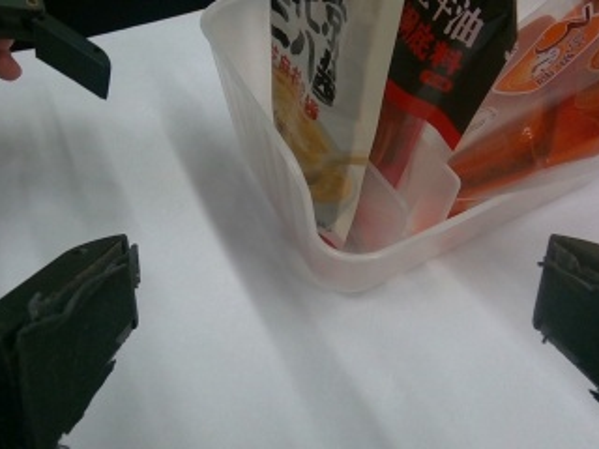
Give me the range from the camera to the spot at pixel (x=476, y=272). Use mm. About 214 millimeters
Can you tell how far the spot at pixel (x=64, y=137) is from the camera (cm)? About 28 centimeters
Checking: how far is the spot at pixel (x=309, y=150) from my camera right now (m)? About 0.16 meters
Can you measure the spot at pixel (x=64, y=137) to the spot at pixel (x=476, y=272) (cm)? About 28 centimeters
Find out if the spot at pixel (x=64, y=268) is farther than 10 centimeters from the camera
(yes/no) No
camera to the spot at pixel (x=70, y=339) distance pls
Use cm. About 6 centimeters
